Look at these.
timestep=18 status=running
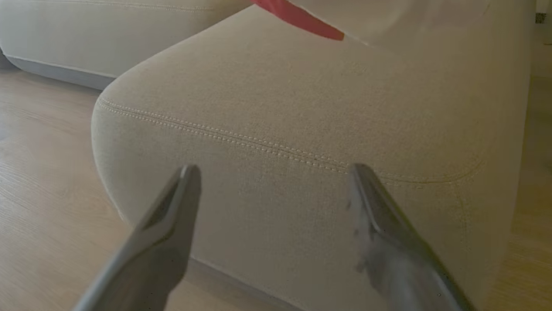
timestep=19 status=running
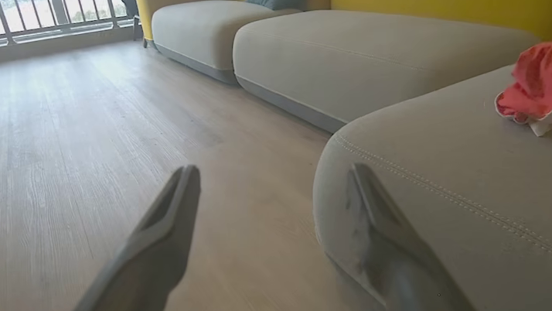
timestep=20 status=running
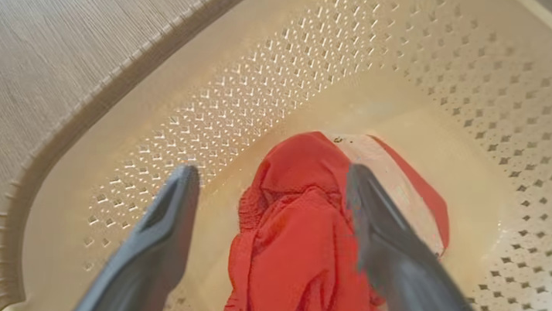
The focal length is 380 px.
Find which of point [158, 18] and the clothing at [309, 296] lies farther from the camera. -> Point [158, 18].
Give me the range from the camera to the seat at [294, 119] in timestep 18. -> Roughly 418 millimeters.
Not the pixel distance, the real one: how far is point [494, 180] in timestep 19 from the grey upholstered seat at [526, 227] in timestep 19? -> Roughly 72 millimeters.
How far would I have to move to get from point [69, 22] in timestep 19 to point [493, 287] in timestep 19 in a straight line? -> Roughly 3599 millimeters.
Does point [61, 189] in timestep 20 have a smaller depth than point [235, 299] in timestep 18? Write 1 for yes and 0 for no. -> 1
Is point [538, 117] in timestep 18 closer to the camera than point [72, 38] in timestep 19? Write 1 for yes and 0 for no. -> 1
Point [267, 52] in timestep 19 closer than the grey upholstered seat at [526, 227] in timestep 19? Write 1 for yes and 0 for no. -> 0
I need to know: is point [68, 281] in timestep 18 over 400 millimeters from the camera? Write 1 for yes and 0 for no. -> 1
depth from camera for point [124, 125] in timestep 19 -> Roughly 1584 millimeters.
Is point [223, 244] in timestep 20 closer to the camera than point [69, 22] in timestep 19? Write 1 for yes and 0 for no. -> 1
